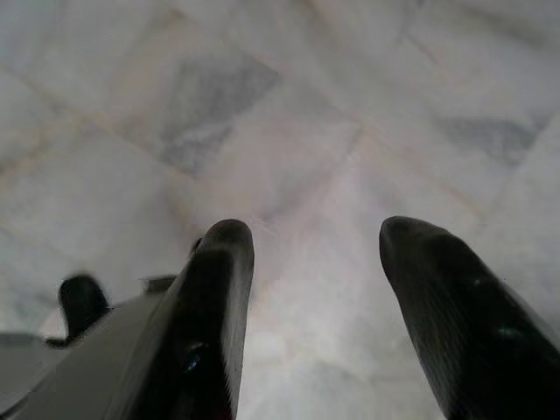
depth of the point at (x=67, y=223)
Answer: approx. 63.1cm
Range to the point at (x=19, y=321)?
Answer: approx. 62.5cm
The point at (x=285, y=133) is how far from the camera?
Answer: approx. 65.3cm
Work out how far the point at (x=8, y=319) is from the camera's viewpoint.
Answer: approx. 62.4cm
Checking: how far is the point at (x=353, y=196) from my camera right now?
Answer: approx. 65.6cm
Estimate depth: the point at (x=278, y=137).
Answer: approx. 65.2cm
